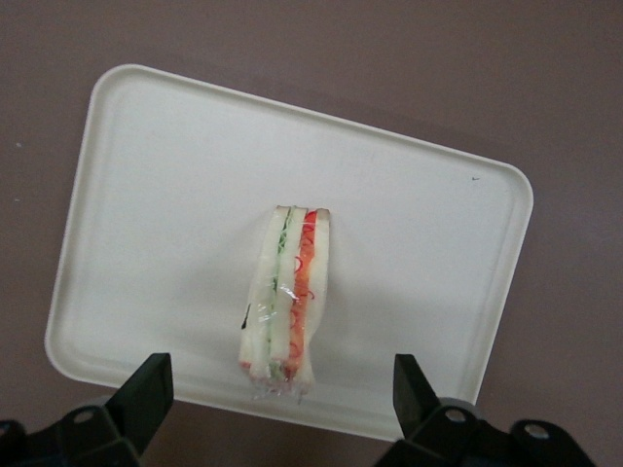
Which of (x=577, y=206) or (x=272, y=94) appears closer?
(x=272, y=94)

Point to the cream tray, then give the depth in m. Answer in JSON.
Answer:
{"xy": [155, 196], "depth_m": 0.315}

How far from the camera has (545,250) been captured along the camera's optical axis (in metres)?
0.342

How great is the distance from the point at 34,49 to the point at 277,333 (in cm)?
29.8

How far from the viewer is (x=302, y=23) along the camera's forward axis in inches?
12.26

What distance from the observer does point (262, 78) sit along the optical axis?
0.314 m

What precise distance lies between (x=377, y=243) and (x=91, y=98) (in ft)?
0.856

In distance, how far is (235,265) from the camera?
0.325 metres

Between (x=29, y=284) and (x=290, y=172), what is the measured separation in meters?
0.241

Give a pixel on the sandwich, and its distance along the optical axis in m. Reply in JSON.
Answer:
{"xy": [286, 297], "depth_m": 0.255}

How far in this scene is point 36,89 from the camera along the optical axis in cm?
30.4

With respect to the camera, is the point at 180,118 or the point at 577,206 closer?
the point at 180,118

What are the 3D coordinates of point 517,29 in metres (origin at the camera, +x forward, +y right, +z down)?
(0.322, 0.174, -0.179)

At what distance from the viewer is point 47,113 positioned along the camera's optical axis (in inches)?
12.05

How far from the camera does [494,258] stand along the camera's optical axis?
1.107 ft

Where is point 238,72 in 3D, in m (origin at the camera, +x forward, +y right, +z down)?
(0.312, -0.062, -0.138)

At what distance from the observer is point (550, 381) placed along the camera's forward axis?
355mm

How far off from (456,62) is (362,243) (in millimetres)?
174
